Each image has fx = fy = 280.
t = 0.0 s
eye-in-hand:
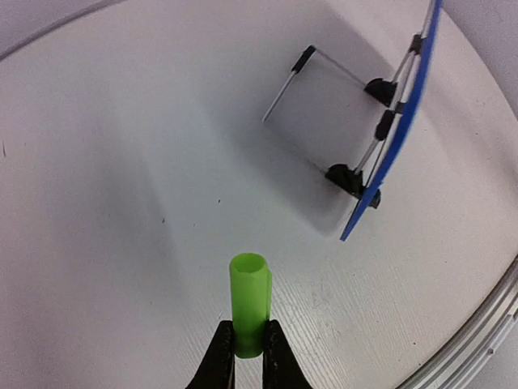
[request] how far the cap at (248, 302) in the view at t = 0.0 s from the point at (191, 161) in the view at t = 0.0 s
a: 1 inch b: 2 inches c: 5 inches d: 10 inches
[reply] d: 10 inches
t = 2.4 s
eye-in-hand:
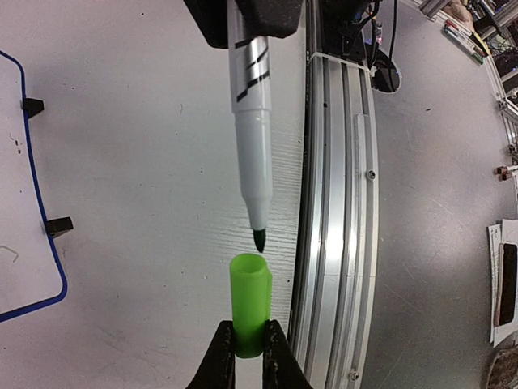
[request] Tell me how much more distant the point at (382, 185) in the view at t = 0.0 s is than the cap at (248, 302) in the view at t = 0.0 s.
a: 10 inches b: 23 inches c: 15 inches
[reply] a: 10 inches
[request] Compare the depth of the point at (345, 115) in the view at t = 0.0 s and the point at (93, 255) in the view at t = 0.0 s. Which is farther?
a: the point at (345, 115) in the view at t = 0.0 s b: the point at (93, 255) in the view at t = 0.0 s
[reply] a: the point at (345, 115) in the view at t = 0.0 s
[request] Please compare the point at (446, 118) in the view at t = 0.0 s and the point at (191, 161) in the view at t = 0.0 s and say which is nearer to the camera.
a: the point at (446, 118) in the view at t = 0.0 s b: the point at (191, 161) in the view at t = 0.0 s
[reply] b: the point at (191, 161) in the view at t = 0.0 s
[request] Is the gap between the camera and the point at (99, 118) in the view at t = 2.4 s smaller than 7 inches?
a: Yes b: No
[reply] b: No
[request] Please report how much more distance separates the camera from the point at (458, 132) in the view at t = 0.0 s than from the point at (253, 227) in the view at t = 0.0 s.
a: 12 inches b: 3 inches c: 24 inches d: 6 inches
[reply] b: 3 inches
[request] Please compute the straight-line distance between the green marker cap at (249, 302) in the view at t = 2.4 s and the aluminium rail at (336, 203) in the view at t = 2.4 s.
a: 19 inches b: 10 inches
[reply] b: 10 inches
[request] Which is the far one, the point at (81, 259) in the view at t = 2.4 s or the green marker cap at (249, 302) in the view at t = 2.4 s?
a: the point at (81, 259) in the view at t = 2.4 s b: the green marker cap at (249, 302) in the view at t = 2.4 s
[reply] a: the point at (81, 259) in the view at t = 2.4 s
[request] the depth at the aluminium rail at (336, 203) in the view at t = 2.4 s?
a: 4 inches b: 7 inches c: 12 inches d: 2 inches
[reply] c: 12 inches
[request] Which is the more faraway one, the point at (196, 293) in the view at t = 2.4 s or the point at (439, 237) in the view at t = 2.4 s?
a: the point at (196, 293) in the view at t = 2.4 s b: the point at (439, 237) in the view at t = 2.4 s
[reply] b: the point at (439, 237) in the view at t = 2.4 s
